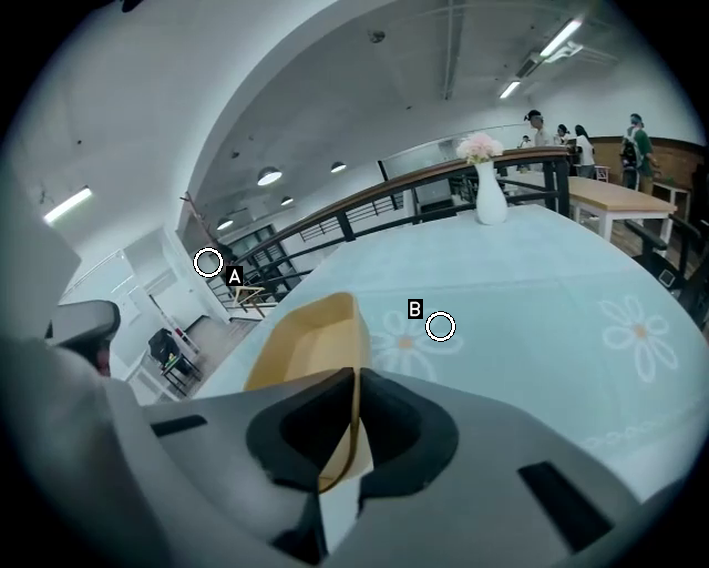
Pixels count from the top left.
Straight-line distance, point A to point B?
Measured in 3D, the distance from point A to point B is 743.9 cm.
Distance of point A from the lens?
Measured from the camera, point A is 499.3 cm away.
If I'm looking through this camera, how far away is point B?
Looking through the camera, point B is about 23.8 cm away.
